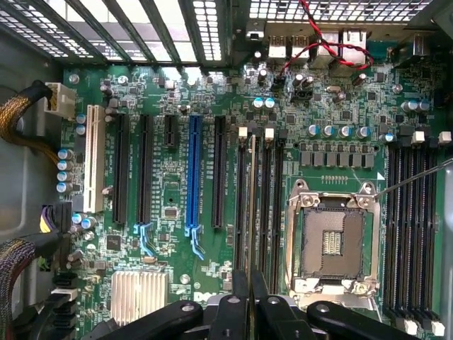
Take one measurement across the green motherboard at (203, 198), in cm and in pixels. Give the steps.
Physical span ≈ 30.9 cm
Edge pixels: (72, 201), (442, 195)
Span in the image = √((442 - 72)² + (201 - 195)²) = 370 px
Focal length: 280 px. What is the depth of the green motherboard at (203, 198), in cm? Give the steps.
Depth = focal length · physical span / span in the image = 280 · 30.9 / 370 = 23.4 cm
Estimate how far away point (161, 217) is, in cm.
23.5
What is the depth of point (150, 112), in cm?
23.5
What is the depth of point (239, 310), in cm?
10.0
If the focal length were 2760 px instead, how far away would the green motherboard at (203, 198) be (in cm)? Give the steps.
Depth = focal length · physical span / span in the image = 2760 · 30.9 / 370 = 230.5 cm
